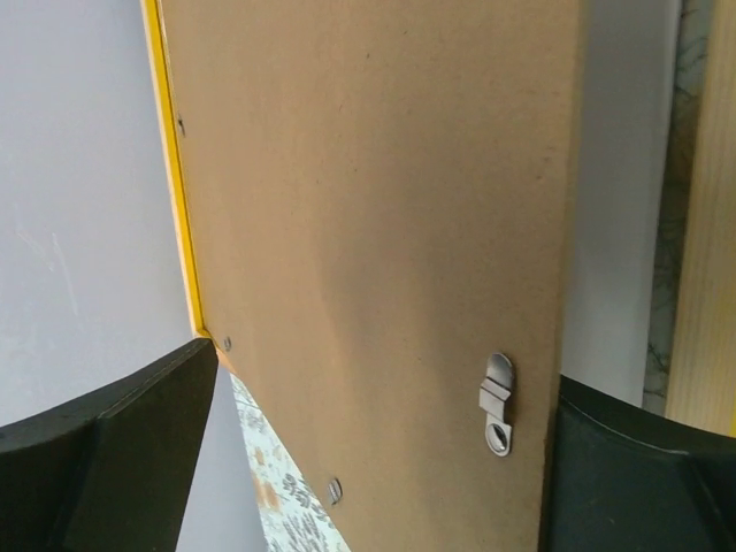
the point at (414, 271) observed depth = 12.4 centimeters.
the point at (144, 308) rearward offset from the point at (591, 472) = 39.8 centimeters.
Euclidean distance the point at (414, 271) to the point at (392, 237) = 1.2 centimeters.
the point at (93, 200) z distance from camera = 45.3 centimeters.
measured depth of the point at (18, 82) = 42.1 centimeters.
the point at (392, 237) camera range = 12.9 centimeters.
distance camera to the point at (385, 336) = 14.3 centimeters.
